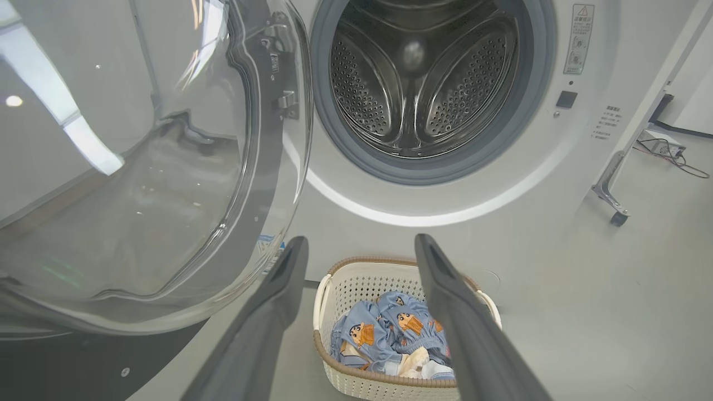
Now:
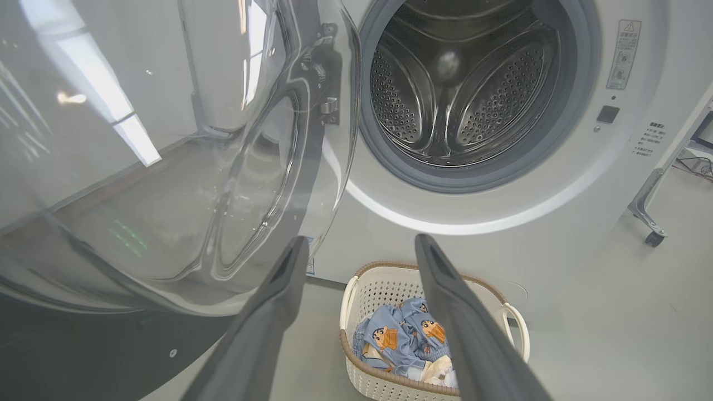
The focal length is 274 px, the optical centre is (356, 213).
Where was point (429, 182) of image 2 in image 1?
[397, 175]
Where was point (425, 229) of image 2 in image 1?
[397, 222]
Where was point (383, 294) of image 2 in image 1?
[359, 290]
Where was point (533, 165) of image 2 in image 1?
[498, 153]
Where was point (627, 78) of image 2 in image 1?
[583, 63]
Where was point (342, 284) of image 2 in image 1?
[318, 282]
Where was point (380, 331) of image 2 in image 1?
[357, 327]
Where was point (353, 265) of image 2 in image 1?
[326, 264]
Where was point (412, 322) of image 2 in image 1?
[388, 316]
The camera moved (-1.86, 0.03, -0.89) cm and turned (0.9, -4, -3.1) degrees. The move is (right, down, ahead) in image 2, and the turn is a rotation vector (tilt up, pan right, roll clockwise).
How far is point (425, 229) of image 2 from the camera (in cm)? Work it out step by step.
In image 1: (397, 222)
Lens distortion: small
With the camera's turn undone = (397, 222) rotated by (-0.9, 4, 3.1) degrees = (416, 229)
Parallax in x = 416 - 425 = -9 px, too small to triangulate
Depth ≈ 50.0 cm
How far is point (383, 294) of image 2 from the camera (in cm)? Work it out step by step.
In image 1: (359, 290)
Lens distortion: small
With the camera's turn undone = (359, 290) rotated by (-0.9, 4, 3.1) degrees = (374, 295)
Parallax in x = 374 - 383 = -9 px, too small to triangulate
Depth ≈ 56.1 cm
